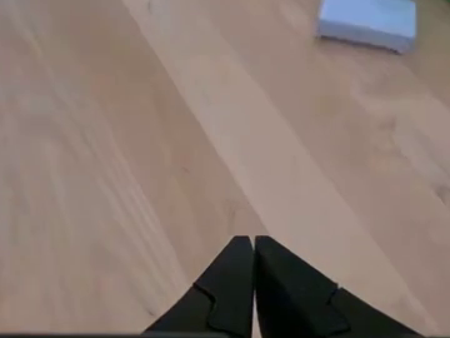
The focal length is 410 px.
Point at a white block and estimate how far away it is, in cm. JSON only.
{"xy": [364, 18], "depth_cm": 26.1}
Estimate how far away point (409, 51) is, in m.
0.27
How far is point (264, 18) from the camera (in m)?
0.28
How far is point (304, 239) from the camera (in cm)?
21.1
